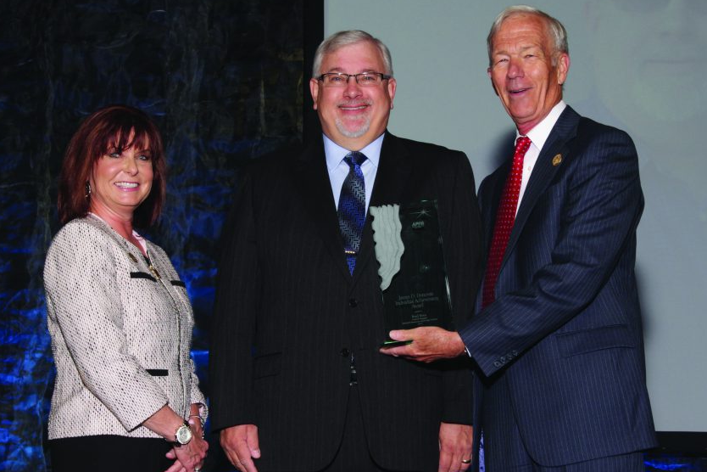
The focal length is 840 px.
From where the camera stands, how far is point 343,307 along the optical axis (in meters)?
2.02

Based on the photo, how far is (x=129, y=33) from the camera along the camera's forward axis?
3.80 m

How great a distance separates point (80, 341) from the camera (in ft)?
6.34

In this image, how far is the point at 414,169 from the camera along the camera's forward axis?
84.9 inches

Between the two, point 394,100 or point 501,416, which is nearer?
point 501,416

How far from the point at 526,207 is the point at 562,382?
42 cm

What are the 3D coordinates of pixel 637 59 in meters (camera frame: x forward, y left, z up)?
(3.45, -1.15, 0.72)

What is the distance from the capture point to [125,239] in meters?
2.16

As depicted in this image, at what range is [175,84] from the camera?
3.77 meters

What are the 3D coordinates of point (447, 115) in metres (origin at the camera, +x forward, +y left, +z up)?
(3.45, -0.38, 0.49)

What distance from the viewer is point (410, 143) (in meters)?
2.24

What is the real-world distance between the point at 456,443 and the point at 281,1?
7.95ft

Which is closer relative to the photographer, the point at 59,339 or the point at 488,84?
the point at 59,339

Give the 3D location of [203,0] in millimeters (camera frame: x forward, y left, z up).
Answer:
(3794, 680, 1069)

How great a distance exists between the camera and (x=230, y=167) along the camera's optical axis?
3.74 meters

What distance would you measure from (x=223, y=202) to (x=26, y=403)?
1241 mm

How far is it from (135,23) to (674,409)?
9.29ft

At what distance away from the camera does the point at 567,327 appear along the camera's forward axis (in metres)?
1.95

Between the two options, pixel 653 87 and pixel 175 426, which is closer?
pixel 175 426

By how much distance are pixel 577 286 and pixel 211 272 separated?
2.15 metres

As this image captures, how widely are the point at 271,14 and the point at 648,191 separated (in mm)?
1801
